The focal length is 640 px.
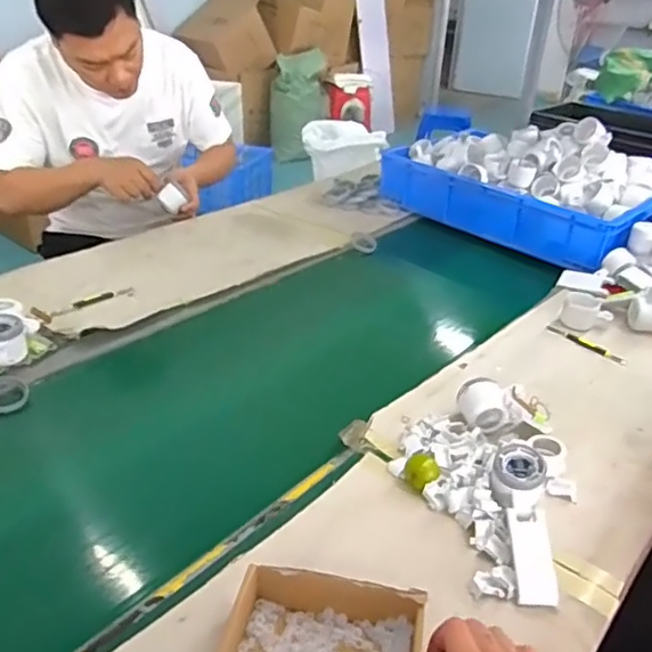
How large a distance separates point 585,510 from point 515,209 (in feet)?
2.842

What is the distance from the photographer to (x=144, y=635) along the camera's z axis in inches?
22.37

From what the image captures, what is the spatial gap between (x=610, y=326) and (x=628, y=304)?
0.060 meters

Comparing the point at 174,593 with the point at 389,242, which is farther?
the point at 389,242

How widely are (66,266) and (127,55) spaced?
503 mm

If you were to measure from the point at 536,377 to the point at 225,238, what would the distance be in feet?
2.575

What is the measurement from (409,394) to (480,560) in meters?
0.309

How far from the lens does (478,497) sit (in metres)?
0.710

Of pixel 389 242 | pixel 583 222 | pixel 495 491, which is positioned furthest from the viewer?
pixel 389 242

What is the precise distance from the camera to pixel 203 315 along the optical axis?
1.117 metres

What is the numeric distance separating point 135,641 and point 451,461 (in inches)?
15.42

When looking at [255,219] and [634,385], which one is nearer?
[634,385]

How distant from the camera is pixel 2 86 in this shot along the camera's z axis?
61.51 inches

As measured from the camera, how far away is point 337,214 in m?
1.658

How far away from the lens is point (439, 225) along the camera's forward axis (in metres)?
1.621

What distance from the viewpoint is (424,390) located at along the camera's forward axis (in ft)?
3.098

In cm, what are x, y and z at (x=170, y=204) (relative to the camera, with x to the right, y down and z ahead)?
(-36.3, -28.3, 156.4)

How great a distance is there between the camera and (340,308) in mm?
1289

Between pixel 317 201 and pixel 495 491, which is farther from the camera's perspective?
pixel 317 201

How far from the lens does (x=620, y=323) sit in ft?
3.827

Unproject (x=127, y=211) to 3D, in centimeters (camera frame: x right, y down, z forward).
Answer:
(-52.7, -30.3, 178.0)

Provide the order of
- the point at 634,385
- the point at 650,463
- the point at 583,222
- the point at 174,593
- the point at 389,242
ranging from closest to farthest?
1. the point at 174,593
2. the point at 650,463
3. the point at 634,385
4. the point at 583,222
5. the point at 389,242

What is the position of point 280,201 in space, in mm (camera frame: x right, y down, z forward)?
(-113, -318, 1686)
